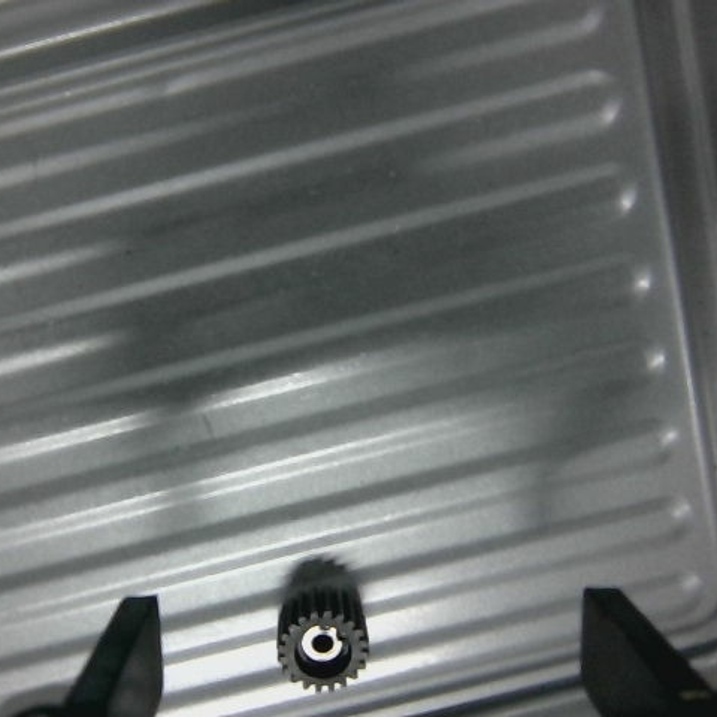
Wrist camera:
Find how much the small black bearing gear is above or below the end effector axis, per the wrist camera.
0.9 cm down
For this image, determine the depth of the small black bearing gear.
16.4 cm
